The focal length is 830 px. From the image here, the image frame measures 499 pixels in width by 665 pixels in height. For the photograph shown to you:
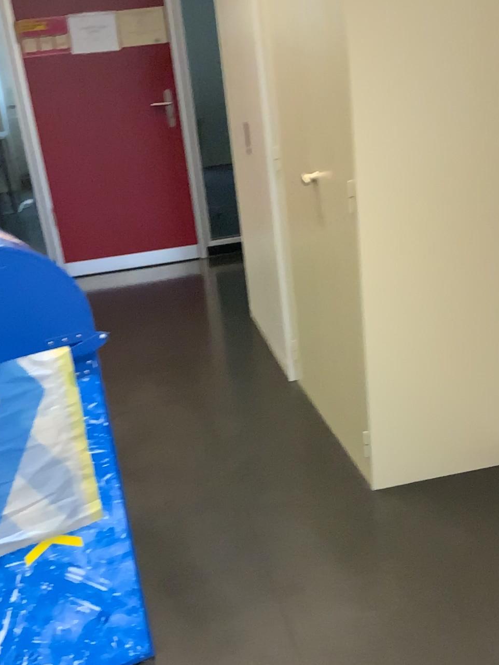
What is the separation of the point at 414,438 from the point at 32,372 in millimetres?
1385

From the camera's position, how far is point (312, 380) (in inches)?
130

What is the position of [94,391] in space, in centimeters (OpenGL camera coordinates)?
(-34, -13, -182)

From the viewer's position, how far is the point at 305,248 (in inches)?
123

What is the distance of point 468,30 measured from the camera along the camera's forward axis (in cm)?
229

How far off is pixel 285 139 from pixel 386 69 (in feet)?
2.82

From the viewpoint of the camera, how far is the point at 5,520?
5.80ft

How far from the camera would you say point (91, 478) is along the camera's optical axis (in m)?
1.84

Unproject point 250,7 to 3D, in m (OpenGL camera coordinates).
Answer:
(0.01, 1.26, -3.29)

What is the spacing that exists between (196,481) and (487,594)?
1.10 metres

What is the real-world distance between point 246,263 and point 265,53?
1.32 metres

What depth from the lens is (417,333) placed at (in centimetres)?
254

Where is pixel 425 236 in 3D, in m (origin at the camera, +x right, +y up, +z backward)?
(0.52, 0.28, -2.45)

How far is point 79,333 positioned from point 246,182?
2363 millimetres

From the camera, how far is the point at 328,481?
277 cm

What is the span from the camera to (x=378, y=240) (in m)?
2.41

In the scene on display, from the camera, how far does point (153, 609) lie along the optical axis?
7.26 ft

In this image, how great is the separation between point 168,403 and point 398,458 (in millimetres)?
1180
